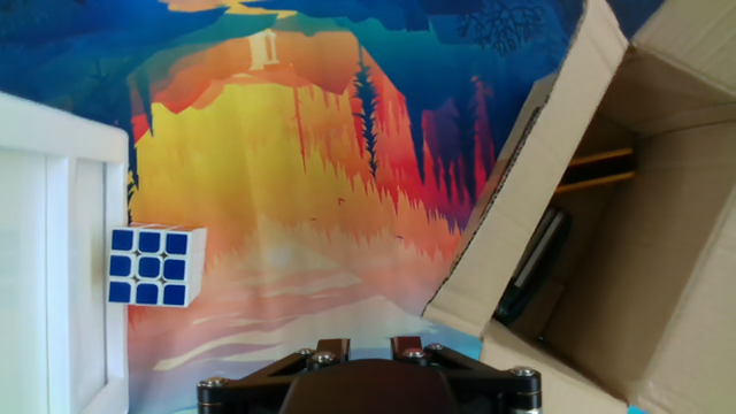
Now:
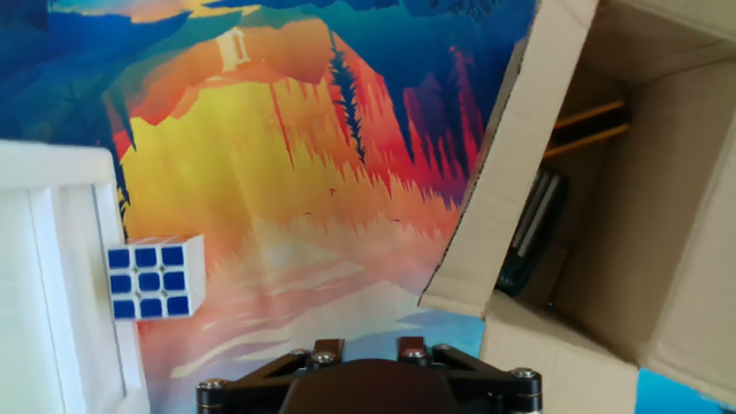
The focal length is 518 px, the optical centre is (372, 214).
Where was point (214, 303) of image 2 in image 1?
[208, 298]
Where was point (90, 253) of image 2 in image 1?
[92, 231]
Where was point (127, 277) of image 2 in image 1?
[127, 259]
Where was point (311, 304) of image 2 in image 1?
[304, 310]
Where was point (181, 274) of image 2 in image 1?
[182, 262]
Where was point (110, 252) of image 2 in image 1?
[115, 231]
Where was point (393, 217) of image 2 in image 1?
[397, 234]
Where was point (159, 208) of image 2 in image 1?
[167, 195]
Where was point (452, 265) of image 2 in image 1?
[460, 280]
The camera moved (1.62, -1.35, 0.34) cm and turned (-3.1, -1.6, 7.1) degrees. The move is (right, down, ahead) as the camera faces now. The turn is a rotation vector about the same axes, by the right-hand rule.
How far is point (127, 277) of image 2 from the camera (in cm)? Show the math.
Match in image 1: (127, 259)
Lens distortion: small
Without the rotation = (127, 259) rotated by (3.1, 1.6, -7.1) degrees = (151, 259)
Shift in x = 151 − 127 = 24 px
Pixels from centre = 151 − 372 = -221 px
Depth = (focal length × move right − pixels from centre × move ahead) / shift = (518 × 1.62 − (-221) × 0.34) / 24 = (839.16 − (-75.14)) / 24 = 914.3 / 24 = 38.1 cm
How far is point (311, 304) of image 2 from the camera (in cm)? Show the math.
Match in image 1: (304, 310)
Lens distortion: small
Without the rotation = (304, 310) rotated by (3.1, 1.6, -7.1) degrees = (330, 288)
Shift in x = 330 − 311 = 19 px
Pixels from centre = 330 − 372 = -42 px
Depth = (focal length × move right − pixels from centre × move ahead) / shift = (518 × 1.62 − (-42) × 0.34) / 19 = (839.16 − (-14.28)) / 19 = 853.44 / 19 = 44.9 cm
